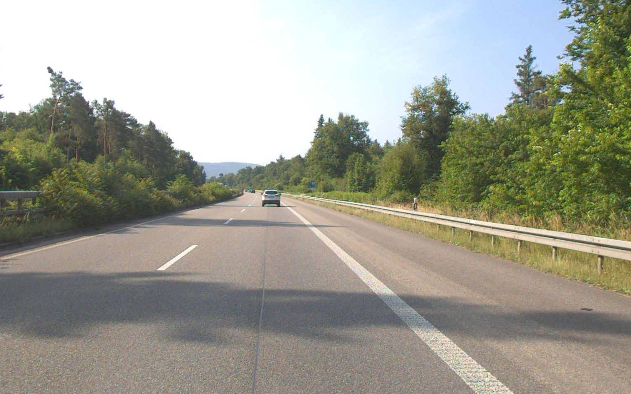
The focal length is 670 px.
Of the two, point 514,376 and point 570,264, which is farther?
point 570,264

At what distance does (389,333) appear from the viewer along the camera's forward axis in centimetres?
730

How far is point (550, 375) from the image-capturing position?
5.72 m

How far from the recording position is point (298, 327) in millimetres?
7443

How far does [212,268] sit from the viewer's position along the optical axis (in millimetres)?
12796

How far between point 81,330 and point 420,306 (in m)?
4.39

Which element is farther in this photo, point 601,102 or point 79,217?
point 79,217

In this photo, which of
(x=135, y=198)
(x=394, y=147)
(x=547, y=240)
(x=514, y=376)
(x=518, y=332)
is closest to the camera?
(x=514, y=376)

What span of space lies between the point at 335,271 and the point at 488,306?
3.93 metres

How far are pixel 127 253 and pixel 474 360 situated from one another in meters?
10.8

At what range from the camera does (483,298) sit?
970cm

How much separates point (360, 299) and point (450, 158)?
2167 cm

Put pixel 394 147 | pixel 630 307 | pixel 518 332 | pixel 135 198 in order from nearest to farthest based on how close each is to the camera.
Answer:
pixel 518 332, pixel 630 307, pixel 135 198, pixel 394 147

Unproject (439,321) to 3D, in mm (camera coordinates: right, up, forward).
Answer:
(1472, -1412, 8048)

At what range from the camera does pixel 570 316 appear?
28.0 ft

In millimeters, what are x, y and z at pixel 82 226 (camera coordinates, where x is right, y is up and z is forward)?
(-8289, -993, 23519)

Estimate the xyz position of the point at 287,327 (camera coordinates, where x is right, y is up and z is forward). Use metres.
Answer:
(-0.31, -1.38, 7.38)

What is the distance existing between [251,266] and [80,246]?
6185 mm

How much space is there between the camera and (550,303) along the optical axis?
9.38 metres

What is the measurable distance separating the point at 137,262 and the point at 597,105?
47.0 feet

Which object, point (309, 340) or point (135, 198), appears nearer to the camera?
point (309, 340)

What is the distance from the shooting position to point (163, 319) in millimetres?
7822

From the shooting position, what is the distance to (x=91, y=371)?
18.2 ft
